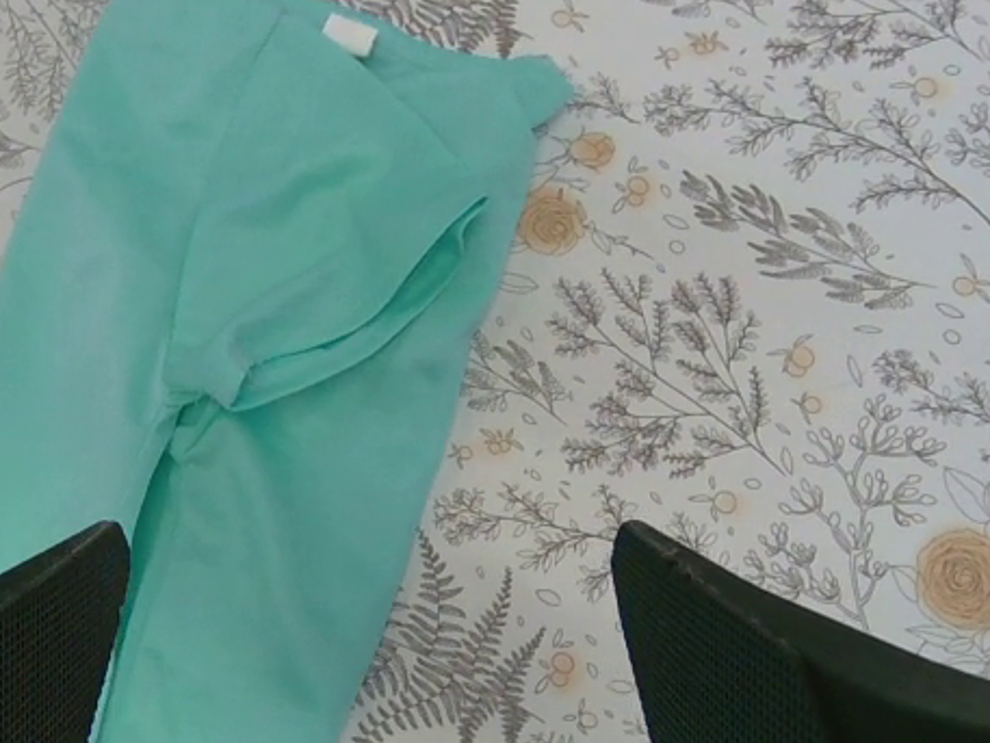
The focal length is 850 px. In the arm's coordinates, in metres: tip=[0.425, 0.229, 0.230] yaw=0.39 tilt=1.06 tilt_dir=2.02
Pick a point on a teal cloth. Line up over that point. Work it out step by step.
Teal cloth: pixel (248, 280)
Going straight down, the gripper lands at: (426, 572)
Error right in the image ≈ -0.074 m
Error up in the image ≈ 0.121 m
Image right, in the arm's axes = (cos(yaw), sin(yaw)) = (cos(0.39), sin(0.39)) = (0.925, 0.380)
Image up, in the arm's axes = (-sin(yaw), cos(yaw)) = (-0.380, 0.925)
Move = error right × image right + error up × image up = -0.074 × (0.925, 0.380) + 0.121 × (-0.380, 0.925) = (-0.114, 0.084) m
New position = tip + move = (0.425, 0.229) + (-0.114, 0.084) = (0.311, 0.313) m
Length of the move = √((-0.114)² + 0.084²) = 0.142 m
Already lined up (within 0.02 m)? 0.142 ≥ 0.02, so no
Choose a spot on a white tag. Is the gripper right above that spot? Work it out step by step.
White tag: pixel (358, 37)
Going straight down, the gripper lands at: (426, 572)
Error right in the image ≈ -0.029 m
Error up in the image ≈ 0.240 m
Image right, in the arm's axes = (cos(yaw), sin(yaw)) = (cos(0.39), sin(0.39)) = (0.925, 0.380)
Image up, in the arm's axes = (-sin(yaw), cos(yaw)) = (-0.380, 0.925)
Move = error right × image right + error up × image up = -0.029 × (0.925, 0.380) + 0.240 × (-0.380, 0.925) = (-0.118, 0.211) m
New position = tip + move = (0.425, 0.229) + (-0.118, 0.211) = (0.307, 0.440) m
Length of the move = √((-0.118)² + 0.211²) = 0.242 m
Lined up (within 0.02 m)? 0.242 ≥ 0.02, so no
